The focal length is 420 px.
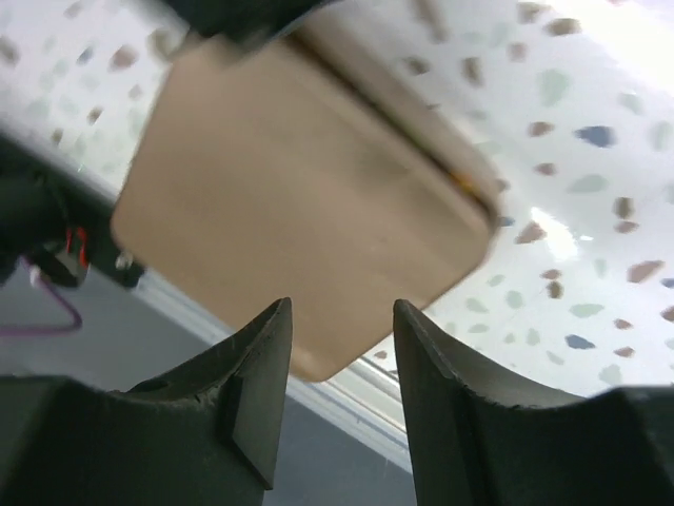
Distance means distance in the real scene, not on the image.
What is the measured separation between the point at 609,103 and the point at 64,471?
0.269 metres

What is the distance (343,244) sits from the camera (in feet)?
0.751

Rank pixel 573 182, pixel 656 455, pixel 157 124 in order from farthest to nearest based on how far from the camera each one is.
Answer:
1. pixel 573 182
2. pixel 157 124
3. pixel 656 455

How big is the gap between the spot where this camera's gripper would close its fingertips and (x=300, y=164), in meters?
0.094

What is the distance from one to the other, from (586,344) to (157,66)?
355 mm

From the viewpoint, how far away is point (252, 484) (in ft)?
0.280

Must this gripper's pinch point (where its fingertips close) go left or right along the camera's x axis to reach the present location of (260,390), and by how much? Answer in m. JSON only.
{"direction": "left", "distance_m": 0.017}

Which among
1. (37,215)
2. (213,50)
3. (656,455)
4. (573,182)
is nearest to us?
(656,455)

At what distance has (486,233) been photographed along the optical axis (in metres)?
0.201

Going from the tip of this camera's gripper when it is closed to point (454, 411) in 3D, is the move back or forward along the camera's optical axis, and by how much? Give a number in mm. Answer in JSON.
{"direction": "back", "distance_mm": 83}

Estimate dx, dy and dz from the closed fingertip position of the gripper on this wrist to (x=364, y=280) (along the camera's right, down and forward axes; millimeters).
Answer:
(12, -6, 87)

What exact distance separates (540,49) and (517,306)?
0.538 ft

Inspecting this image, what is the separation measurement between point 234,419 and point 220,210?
18.8 centimetres

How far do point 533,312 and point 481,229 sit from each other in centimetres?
12.4

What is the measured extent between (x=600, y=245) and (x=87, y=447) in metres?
0.287

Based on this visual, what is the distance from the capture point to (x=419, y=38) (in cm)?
22.9

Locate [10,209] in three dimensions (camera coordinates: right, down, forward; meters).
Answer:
(-0.250, -0.037, 0.305)

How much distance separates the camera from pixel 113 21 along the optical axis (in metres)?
0.271

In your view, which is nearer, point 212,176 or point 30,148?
point 212,176

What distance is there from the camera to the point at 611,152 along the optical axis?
0.758 ft

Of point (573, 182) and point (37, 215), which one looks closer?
point (573, 182)

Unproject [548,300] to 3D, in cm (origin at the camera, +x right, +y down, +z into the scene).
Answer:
(14.0, 2.9, 28.4)

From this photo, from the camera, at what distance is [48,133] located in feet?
1.082

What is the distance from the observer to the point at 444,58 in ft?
0.757

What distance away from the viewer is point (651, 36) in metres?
0.202

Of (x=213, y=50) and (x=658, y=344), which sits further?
(x=658, y=344)

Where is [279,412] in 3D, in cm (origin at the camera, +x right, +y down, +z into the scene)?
(-1.9, 4.5, 12.1)
